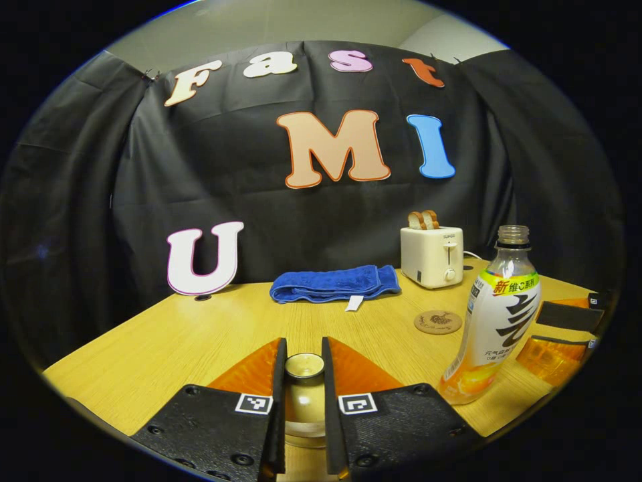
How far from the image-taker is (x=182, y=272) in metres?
0.605

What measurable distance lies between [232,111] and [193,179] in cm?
33.5

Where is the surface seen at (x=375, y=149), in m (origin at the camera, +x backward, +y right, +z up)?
(-0.650, 0.189, 0.350)

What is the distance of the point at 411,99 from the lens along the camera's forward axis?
0.606m

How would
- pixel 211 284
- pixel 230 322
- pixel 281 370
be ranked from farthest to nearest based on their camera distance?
1. pixel 211 284
2. pixel 230 322
3. pixel 281 370

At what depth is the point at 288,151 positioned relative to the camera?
0.648 meters

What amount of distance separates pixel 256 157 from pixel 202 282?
50.3 cm

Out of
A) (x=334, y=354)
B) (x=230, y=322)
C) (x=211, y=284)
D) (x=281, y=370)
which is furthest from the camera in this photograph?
(x=211, y=284)

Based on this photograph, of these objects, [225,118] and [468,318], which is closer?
[468,318]

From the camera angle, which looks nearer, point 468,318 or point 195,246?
point 468,318

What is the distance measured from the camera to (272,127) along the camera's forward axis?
631 millimetres

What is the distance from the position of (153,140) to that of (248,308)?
881 millimetres

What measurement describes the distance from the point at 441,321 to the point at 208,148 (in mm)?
891

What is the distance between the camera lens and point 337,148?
0.645 m

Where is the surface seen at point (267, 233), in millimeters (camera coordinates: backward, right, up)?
(-694, -176, 29)

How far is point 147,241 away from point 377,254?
2.749 ft

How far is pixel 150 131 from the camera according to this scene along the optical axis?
597 millimetres

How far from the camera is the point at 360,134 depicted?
2.102 feet

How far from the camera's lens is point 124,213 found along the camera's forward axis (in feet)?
1.763

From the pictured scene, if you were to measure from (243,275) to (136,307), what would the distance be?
0.495 m

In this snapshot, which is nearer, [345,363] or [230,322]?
[345,363]

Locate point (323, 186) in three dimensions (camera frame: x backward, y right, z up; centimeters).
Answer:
(-66.9, 0.9, 19.9)

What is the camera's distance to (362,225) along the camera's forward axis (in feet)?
2.261
